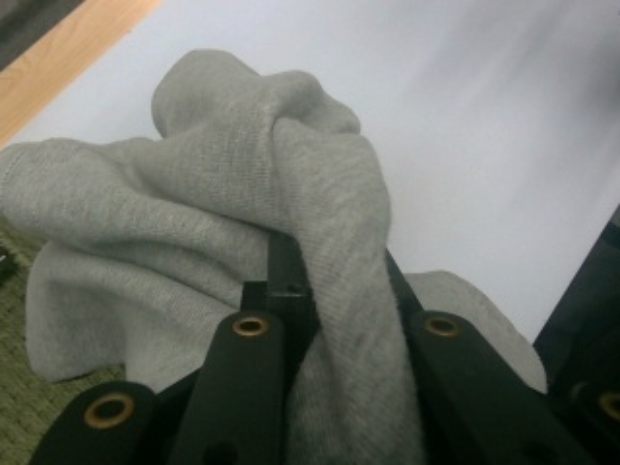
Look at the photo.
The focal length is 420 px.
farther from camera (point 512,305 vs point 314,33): point 314,33
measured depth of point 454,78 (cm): 43.9
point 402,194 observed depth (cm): 39.6
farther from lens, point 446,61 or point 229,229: point 446,61
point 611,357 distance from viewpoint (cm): 40.8
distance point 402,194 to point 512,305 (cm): 13.3
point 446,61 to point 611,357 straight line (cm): 32.9
